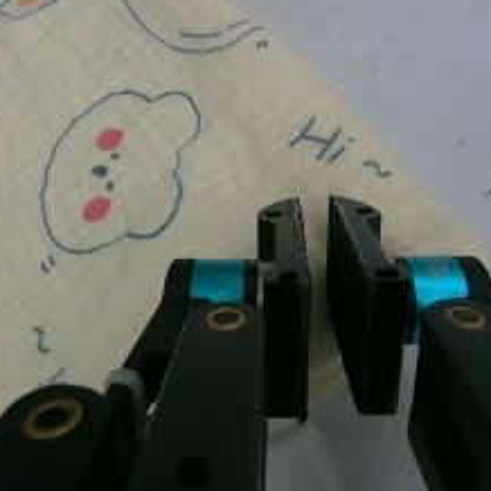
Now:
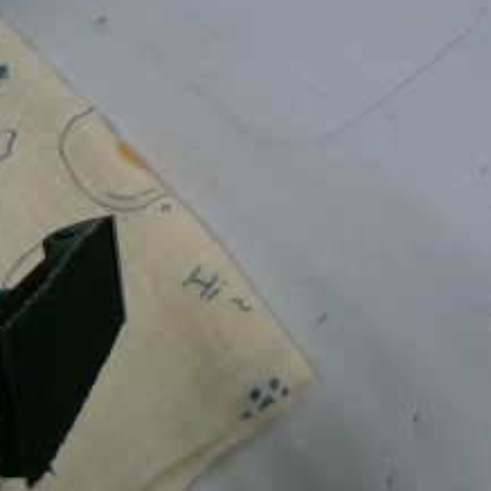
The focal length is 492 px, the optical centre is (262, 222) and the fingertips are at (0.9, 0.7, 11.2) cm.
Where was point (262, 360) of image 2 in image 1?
[415, 243]
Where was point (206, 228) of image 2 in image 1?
[317, 71]
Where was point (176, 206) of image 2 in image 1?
[276, 41]
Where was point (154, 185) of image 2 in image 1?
[244, 17]
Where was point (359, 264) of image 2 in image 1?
out of view
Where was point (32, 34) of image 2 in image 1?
out of view
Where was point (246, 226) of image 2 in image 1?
[371, 74]
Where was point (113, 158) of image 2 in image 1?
out of view
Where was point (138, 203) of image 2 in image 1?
[224, 41]
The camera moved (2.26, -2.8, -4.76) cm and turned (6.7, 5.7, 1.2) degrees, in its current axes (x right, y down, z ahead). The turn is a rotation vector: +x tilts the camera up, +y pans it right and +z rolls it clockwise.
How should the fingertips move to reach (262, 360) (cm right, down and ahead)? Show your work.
Same point in image 1: (415, 243)
Lens distortion: small
With the camera's turn undone = (415, 243) rotated by (-6.7, -5.7, -1.2) degrees = (365, 297)
Parallax in x = 365 − 262 = 103 px
Pixels from centre = 365 − 262 = 103 px
Depth = (focal length × move right − pixels from centre × move ahead) ÷ parallax = (492 × 2.26 − 103 × (-4.76)) ÷ 103 = (1111.92 − (-490.28)) ÷ 103 = 1602.2 ÷ 103 = 15.6 cm
Right of the camera = (x − centre x) × depth ÷ focal length = (262 − 262) × 15.6 ÷ 492 = 0.0 cm
Down from the camera = (y − centre y) × depth ÷ focal length = (360 − 222) × 15.6 ÷ 492 = 4.4 cm
From the fingertips = (right, down, depth) − fingertips = (0.0, 4.4, 15.6) − (0.9, 0.7, 11.2) = (-0.9, 3.7, 4.4) cm
Between the fingers? no
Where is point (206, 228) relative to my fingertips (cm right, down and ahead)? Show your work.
Same point in image 1: (317, 71)
Lens distortion: small
With the camera's turn undone = (317, 71) rotated by (-6.7, -5.7, -1.2) degrees = (264, 132)
Parallax in y = 132 − 228 = -96 px
Pixels from centre = 132 − 222 = -90 px
Depth = (focal length × move down − pixels from centre × move ahead) ÷ parallax = (492 × (-2.8) − (-90) × (-4.76)) ÷ (-96) = (-1377.6 − 428.4) ÷ (-96) = -1806 ÷ (-96) = 18.8 cm
Right of the camera = (x − centre x) × depth ÷ focal length = (206 − 262) × 18.8 ÷ 492 = -2.1 cm
Down from the camera = (y − centre y) × depth ÷ focal length = (228 − 222) × 18.8 ÷ 492 = 0.2 cm
From the fingertips = (right, down, depth) − fingertips = (-2.1, 0.2, 18.8) − (0.9, 0.7, 11.2) = (-3.0, -0.5, 7.6) cm
Between the fingers? no
